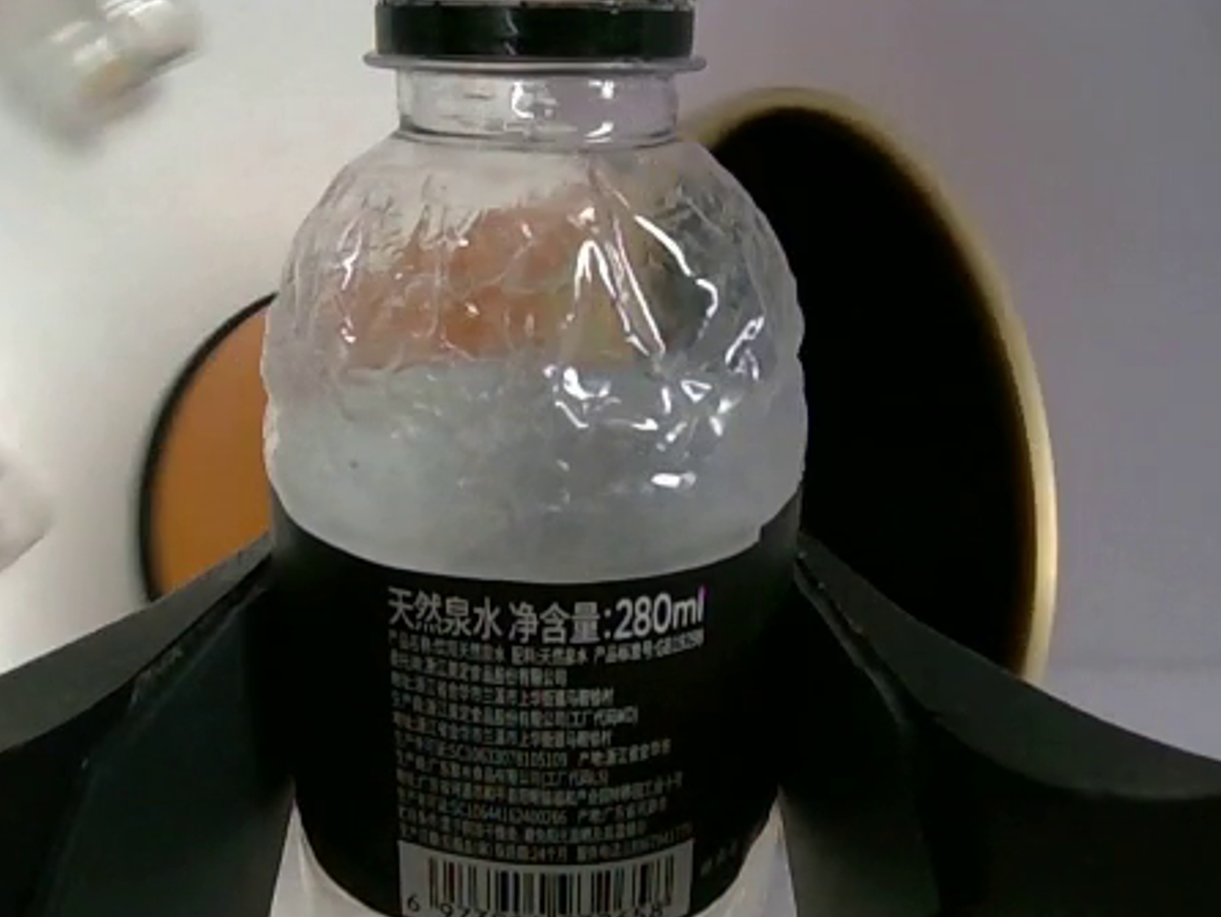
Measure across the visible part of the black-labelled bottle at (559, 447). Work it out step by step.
Real size: about 5.6 cm
Opposite edges: (266, 447), (803, 447)
Apparent size = 803 - 266 = 537 px
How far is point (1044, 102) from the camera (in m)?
0.508
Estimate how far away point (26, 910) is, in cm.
6.8
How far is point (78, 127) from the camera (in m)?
0.426
